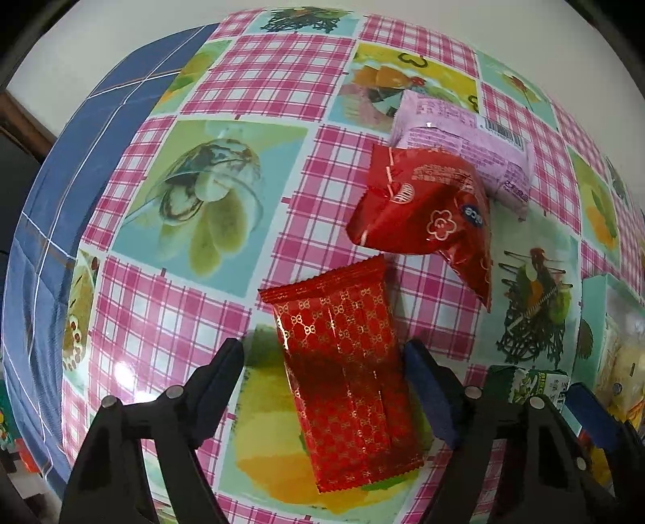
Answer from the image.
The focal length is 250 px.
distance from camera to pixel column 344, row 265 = 5 inches
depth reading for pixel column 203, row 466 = 4 inches
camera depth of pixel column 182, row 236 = 5 inches
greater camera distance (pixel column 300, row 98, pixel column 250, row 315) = pixel column 300, row 98
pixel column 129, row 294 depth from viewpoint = 5 inches
